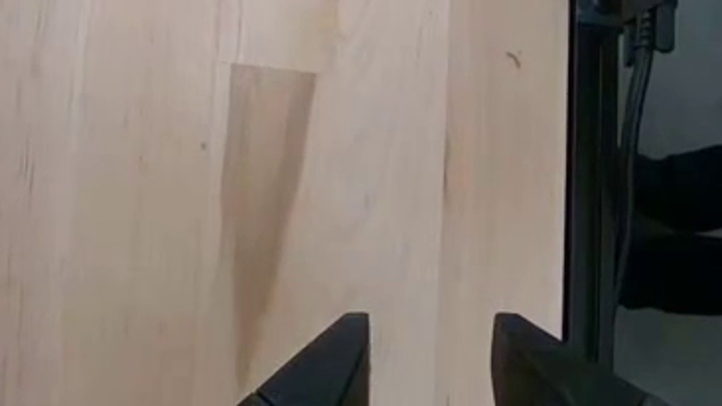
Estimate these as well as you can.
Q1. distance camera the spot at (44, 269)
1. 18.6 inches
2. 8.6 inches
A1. 2

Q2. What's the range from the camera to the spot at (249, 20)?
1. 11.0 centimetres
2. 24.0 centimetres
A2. 2

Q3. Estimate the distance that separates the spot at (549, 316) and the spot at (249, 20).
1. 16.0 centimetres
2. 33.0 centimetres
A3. 1

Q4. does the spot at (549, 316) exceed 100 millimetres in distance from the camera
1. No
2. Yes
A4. 2

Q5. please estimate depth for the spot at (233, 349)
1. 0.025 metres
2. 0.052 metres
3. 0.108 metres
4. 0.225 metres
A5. 4

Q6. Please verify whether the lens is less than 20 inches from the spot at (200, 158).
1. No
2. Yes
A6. 2

